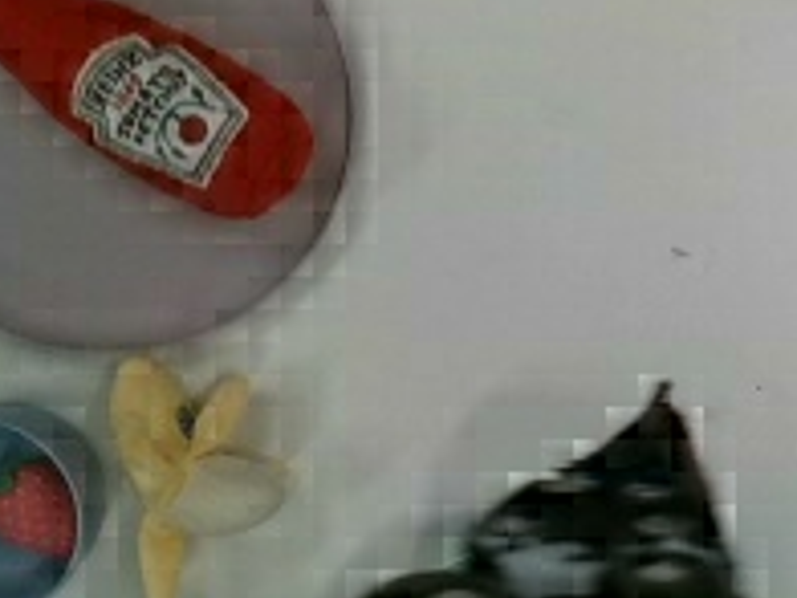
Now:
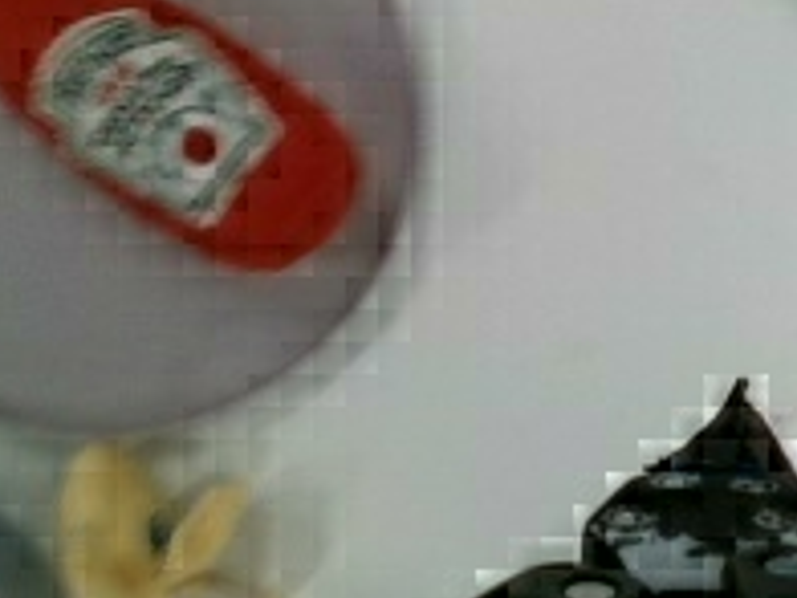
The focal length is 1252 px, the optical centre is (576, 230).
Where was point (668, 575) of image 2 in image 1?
on the gripper
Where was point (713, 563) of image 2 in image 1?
on the gripper
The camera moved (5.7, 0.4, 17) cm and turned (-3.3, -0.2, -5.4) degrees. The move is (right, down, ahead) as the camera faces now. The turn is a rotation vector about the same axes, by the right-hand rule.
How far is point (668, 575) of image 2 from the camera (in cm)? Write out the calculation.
In image 1: it moves with the camera, so can't triangulate
Estimated depth ≈ 11.3 cm
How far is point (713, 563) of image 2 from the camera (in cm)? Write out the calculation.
In image 1: it moves with the camera, so can't triangulate
Estimated depth ≈ 11.4 cm
